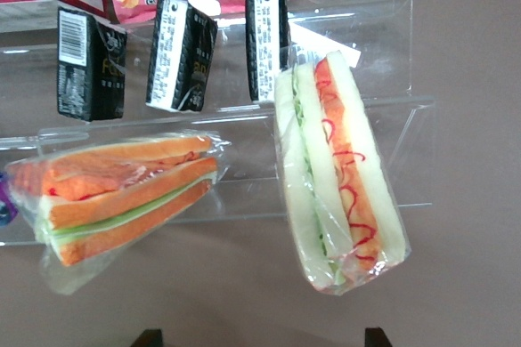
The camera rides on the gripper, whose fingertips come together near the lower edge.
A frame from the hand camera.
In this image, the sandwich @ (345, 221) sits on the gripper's right.
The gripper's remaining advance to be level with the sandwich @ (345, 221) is 1.4 cm.
